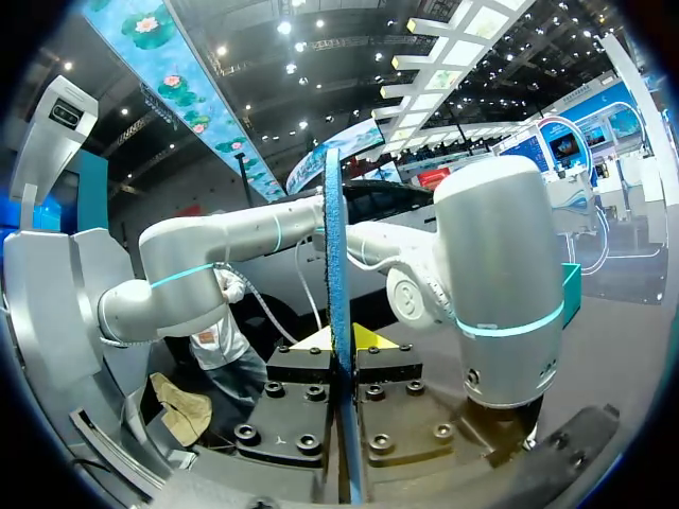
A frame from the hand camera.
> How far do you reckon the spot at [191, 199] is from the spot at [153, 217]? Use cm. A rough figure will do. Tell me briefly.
About 160 cm.
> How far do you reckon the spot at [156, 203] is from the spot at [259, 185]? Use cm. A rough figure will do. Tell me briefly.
About 358 cm.
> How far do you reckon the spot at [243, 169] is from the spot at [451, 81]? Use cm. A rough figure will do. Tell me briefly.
About 679 cm.
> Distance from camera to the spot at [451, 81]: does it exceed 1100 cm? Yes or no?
No
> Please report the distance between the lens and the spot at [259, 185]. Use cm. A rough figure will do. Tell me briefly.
About 638 cm.
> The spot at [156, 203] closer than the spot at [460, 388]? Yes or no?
No
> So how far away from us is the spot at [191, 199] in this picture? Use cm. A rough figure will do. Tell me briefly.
552 cm or so.
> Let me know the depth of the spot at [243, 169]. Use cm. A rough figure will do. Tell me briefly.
Close to 580 cm.
